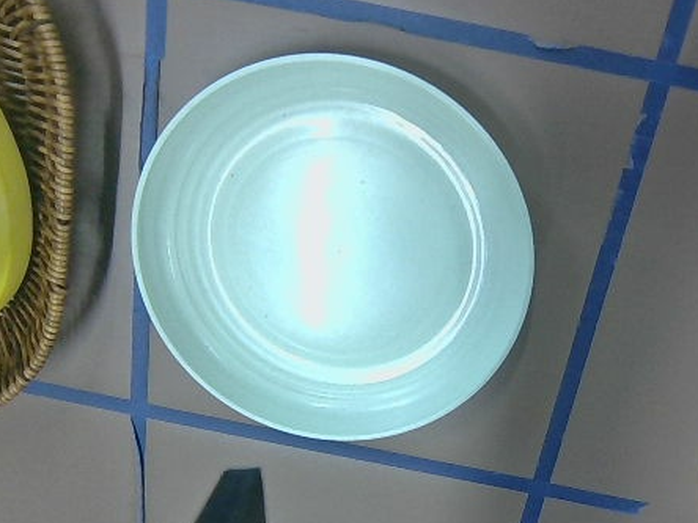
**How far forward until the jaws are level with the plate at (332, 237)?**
About 0.226 metres.

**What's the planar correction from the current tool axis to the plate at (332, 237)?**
Left 0.067 metres / up 0.027 metres.

